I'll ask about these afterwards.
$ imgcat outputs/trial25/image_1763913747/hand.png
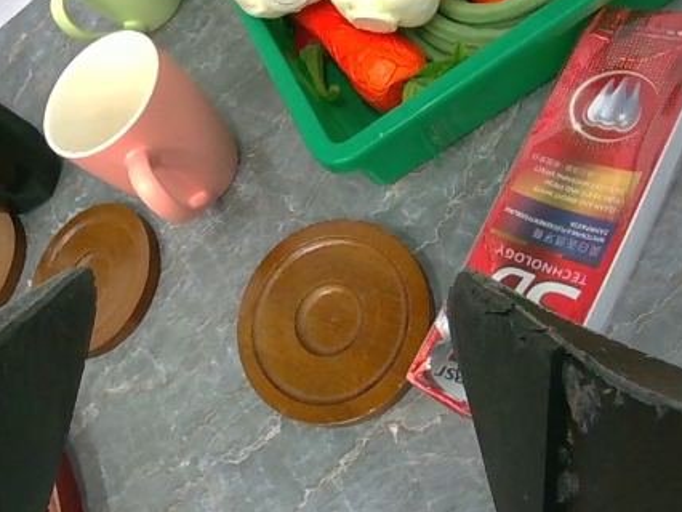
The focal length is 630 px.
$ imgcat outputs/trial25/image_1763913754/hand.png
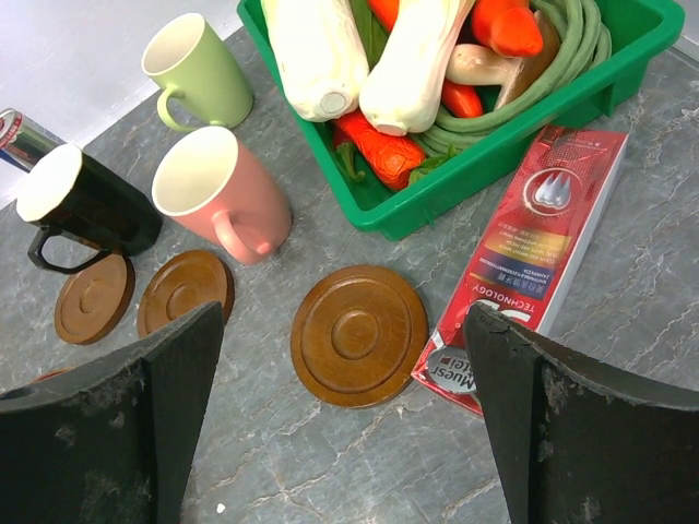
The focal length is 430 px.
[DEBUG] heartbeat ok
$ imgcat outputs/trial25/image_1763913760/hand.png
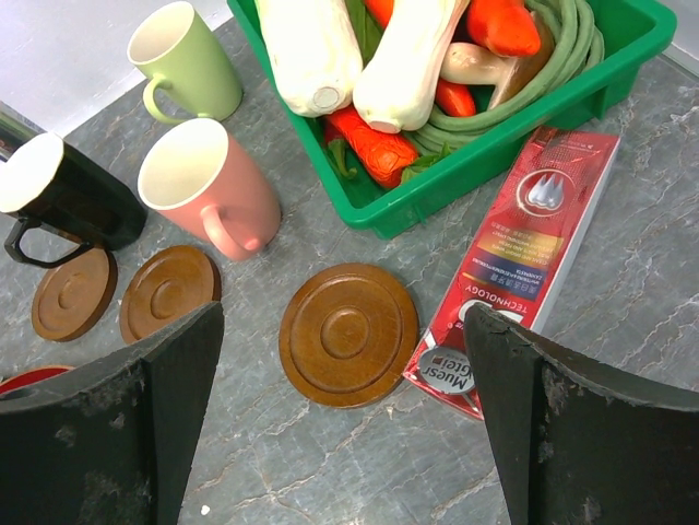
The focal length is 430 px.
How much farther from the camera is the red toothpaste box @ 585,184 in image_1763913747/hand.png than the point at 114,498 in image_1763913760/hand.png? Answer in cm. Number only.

19.1

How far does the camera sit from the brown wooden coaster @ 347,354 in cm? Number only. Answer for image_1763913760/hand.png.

31.3

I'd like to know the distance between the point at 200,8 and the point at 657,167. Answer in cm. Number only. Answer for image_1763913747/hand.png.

36.4

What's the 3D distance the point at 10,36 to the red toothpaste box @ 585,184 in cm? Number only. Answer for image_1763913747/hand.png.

58.3

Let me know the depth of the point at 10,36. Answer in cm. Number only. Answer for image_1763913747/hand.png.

59.8

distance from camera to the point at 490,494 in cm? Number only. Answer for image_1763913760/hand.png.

25.2

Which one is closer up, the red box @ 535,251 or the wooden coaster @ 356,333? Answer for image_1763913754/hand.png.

red box

